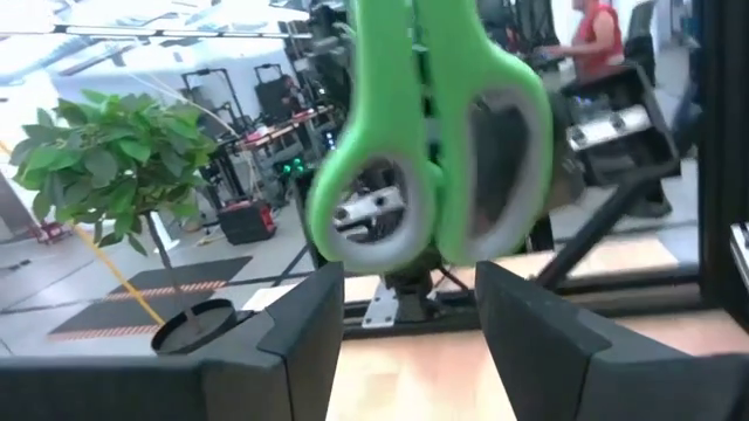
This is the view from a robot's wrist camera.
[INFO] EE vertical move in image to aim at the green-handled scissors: up
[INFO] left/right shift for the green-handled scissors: right: 13 mm
